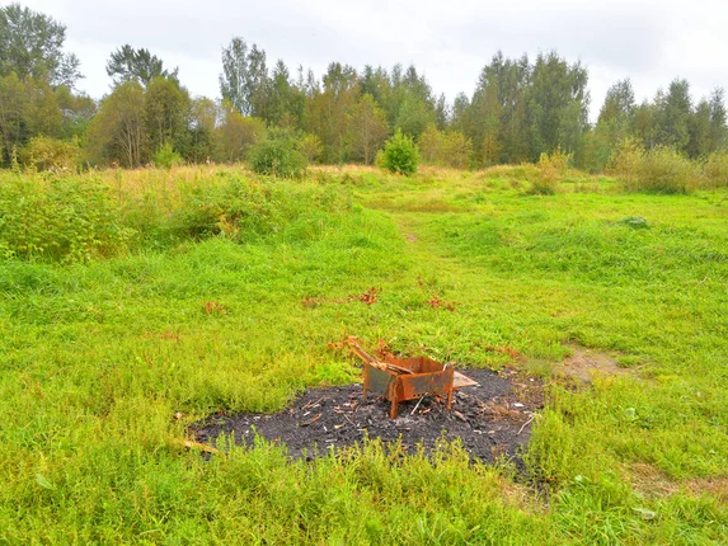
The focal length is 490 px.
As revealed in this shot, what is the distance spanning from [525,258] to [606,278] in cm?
159

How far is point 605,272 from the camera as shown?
7983 millimetres

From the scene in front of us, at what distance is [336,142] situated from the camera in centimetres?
4117

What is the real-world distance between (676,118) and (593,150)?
714 centimetres

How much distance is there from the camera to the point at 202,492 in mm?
2664

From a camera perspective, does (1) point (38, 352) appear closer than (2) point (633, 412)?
No

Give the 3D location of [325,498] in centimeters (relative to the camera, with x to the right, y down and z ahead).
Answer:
(-20, 120, 261)

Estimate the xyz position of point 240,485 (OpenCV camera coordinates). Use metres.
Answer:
(-0.69, 1.19, 2.73)

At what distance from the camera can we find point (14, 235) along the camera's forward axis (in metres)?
6.82

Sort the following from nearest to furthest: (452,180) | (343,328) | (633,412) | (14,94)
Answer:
(633,412) < (343,328) < (452,180) < (14,94)

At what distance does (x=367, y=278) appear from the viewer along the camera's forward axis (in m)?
7.61

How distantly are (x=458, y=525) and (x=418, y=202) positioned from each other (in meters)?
15.5

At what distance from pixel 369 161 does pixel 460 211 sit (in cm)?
2316

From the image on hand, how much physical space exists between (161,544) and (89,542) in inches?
12.8

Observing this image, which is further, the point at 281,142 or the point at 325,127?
the point at 325,127

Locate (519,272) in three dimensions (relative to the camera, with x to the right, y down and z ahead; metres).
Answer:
(2.71, -0.01, 8.55)

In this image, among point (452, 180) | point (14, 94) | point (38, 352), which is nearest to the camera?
point (38, 352)

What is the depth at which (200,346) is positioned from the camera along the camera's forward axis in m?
4.81

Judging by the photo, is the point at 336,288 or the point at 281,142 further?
the point at 281,142

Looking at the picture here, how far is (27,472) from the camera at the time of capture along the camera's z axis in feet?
9.06

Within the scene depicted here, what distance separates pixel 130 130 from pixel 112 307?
25123mm

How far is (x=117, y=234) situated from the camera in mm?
7799

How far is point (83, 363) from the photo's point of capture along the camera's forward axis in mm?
4348
